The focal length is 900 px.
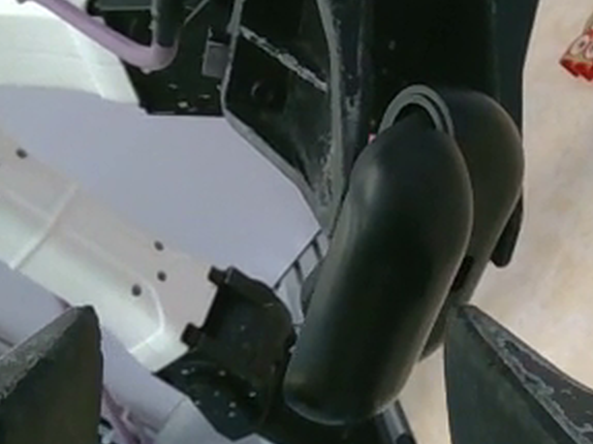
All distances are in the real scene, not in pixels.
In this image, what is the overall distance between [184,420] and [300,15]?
2.469 ft

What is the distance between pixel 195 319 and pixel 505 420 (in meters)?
0.46

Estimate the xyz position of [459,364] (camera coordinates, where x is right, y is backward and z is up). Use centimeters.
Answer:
(2.4, -13.4, -2.1)

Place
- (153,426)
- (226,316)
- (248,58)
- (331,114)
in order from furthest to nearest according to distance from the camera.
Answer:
(153,426) → (226,316) → (248,58) → (331,114)

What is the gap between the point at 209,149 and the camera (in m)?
0.88

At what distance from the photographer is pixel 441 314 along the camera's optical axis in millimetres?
162

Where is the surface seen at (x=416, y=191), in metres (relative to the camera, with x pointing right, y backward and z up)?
(0.019, -0.143, 0.005)

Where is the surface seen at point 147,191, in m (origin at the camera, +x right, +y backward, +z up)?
(-0.147, -0.884, 0.031)

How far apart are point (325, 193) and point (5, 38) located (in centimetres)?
25.9

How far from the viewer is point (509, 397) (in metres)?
0.11

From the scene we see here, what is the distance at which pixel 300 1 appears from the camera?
22.9 centimetres

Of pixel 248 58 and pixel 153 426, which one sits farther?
pixel 153 426

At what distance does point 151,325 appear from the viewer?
1.791 feet

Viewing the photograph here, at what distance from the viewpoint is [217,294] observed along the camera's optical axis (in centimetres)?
57.3

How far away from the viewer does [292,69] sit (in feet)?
0.74

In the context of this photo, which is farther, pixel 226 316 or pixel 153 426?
pixel 153 426

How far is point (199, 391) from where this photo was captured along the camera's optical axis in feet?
1.86

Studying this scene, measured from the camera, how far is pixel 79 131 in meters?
0.85

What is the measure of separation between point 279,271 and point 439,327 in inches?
30.49

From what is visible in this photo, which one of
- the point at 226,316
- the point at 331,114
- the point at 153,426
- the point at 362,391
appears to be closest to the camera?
the point at 362,391

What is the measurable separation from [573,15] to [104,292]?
44.4 centimetres

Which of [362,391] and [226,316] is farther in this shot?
[226,316]

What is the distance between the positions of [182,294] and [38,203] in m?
0.10
